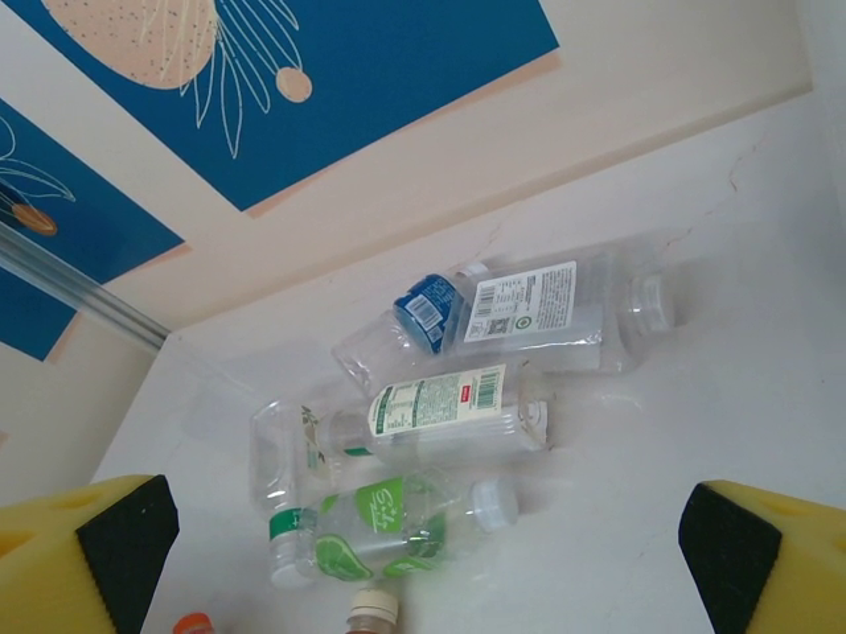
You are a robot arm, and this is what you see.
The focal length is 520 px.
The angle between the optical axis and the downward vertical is 52°.
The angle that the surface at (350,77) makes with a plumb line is 0°.
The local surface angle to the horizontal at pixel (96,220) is 89°.
